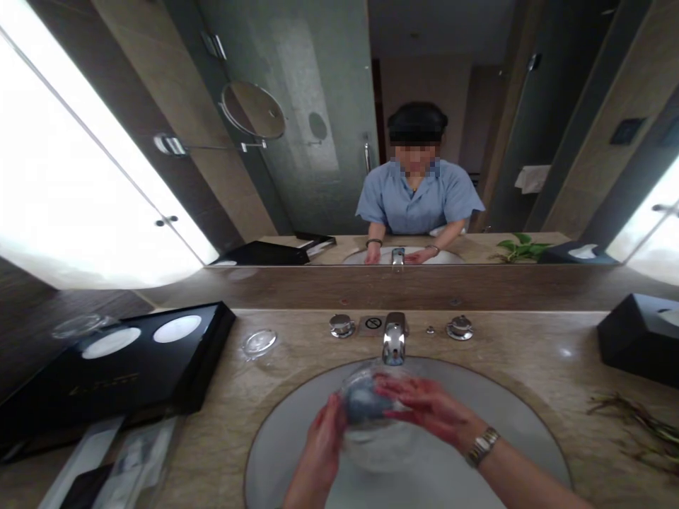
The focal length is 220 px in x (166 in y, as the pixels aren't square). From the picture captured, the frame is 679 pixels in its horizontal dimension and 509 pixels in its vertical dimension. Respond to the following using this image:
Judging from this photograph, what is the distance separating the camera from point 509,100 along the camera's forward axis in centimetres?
142.4

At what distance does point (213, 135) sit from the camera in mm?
983

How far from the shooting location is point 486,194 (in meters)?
1.901

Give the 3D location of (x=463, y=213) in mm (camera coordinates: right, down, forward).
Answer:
(495, -219, 809)

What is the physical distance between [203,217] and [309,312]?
2.087ft

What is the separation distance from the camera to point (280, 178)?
1577mm

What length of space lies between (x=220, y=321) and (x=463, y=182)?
95.0cm

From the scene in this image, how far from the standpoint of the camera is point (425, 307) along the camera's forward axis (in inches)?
21.74

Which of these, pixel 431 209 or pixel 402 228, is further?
pixel 402 228

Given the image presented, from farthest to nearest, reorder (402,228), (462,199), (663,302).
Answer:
1. (402,228)
2. (462,199)
3. (663,302)

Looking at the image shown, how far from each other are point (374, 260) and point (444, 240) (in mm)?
288

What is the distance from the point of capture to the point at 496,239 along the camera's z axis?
87.2 cm

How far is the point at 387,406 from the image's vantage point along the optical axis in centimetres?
34.5

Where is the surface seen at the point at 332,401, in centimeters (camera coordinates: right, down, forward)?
(-0.8, 33.4, 39.7)

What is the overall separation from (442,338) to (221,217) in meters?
0.993

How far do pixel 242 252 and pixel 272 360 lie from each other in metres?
0.588

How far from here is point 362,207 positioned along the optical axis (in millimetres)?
1011

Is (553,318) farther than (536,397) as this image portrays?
Yes

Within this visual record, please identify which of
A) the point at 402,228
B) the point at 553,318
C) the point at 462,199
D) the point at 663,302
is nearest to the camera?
the point at 663,302

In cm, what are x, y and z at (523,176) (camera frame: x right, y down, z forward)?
(153.7, -87.3, 159.0)

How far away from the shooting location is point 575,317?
17.40 inches

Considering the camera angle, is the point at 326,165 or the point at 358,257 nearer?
the point at 358,257

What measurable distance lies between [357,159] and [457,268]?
4.148 ft
